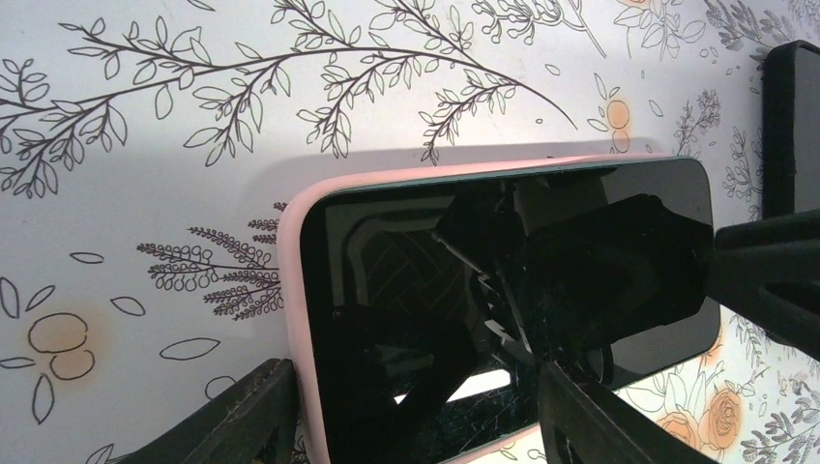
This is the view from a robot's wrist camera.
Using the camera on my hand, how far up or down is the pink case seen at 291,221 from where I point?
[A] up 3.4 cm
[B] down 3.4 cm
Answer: A
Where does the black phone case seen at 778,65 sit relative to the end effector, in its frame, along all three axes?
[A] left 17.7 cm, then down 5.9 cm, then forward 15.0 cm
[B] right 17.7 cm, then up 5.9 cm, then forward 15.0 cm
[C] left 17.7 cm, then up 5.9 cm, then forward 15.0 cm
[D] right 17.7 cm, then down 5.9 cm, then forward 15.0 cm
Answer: B
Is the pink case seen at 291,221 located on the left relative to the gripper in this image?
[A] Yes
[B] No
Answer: A
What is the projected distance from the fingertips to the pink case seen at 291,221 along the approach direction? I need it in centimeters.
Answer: 1.2 cm
